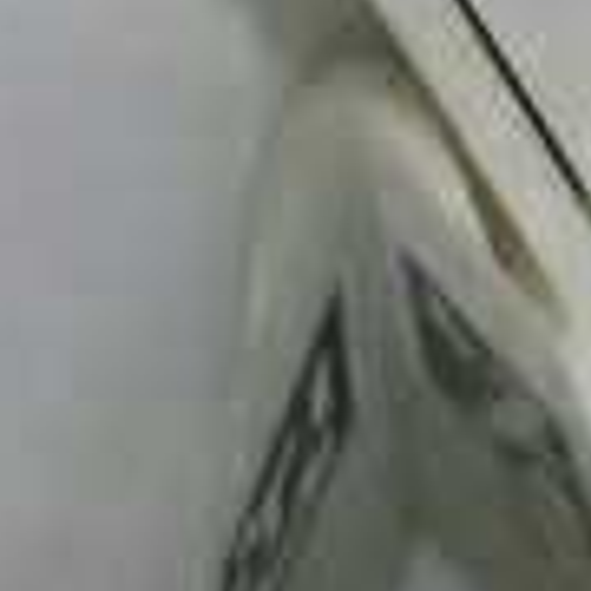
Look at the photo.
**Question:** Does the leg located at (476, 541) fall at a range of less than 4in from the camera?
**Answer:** Yep.

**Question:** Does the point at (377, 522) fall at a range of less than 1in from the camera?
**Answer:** Nope.

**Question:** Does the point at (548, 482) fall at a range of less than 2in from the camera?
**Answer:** Nope.

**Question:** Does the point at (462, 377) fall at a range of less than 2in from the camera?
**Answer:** Nope.

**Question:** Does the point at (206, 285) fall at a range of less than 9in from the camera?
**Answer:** Yep.

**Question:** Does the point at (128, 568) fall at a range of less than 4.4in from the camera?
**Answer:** Nope.

